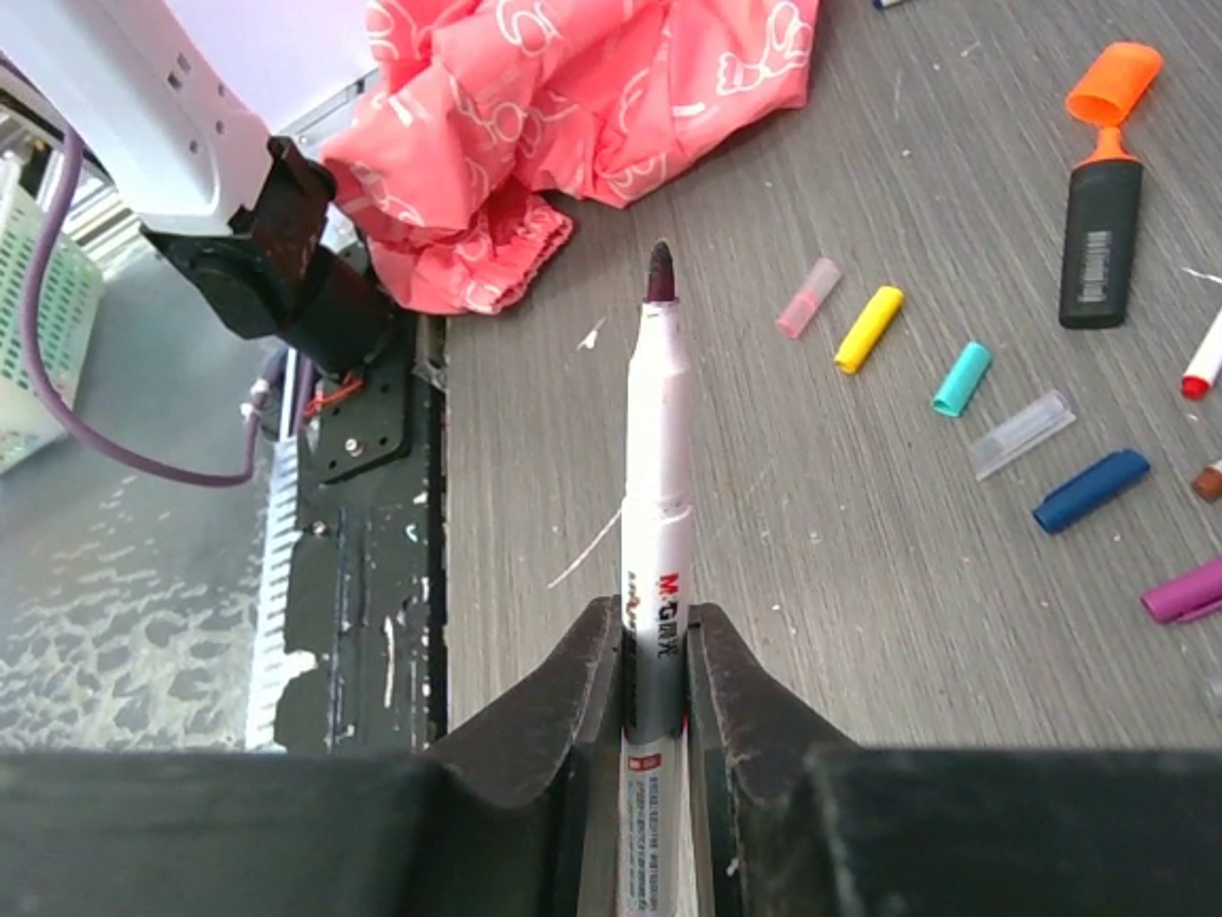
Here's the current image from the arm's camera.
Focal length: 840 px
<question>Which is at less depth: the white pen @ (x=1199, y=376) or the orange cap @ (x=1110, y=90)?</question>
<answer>white pen</answer>
